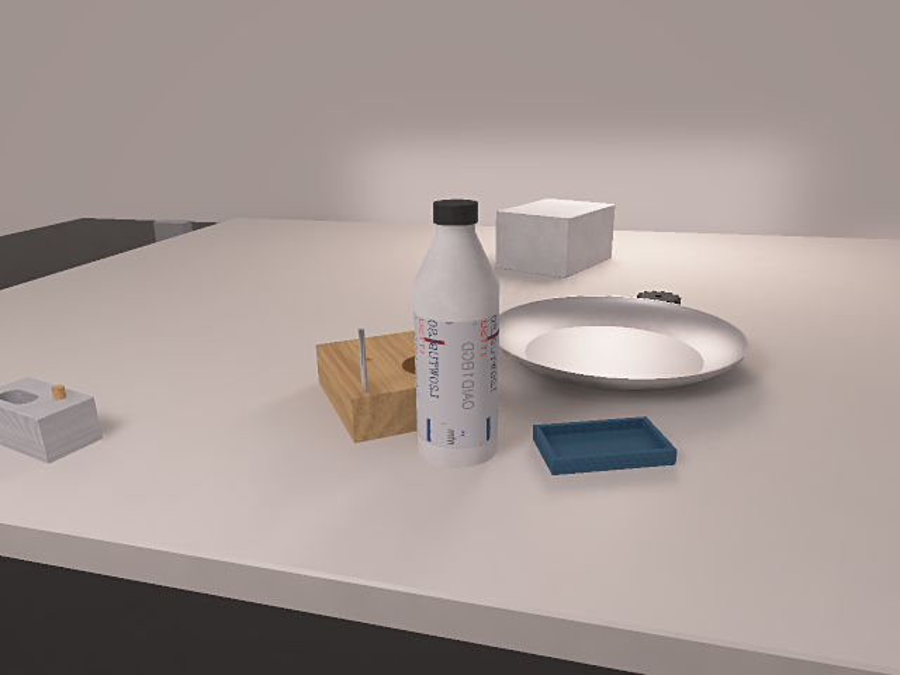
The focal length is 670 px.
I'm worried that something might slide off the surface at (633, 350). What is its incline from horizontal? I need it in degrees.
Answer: 0 deg
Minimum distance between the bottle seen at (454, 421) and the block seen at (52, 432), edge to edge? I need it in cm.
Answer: 24.8 centimeters
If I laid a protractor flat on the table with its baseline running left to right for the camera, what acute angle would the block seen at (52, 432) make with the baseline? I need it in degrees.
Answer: 29 deg
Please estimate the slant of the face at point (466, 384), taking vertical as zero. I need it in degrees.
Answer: 0 deg
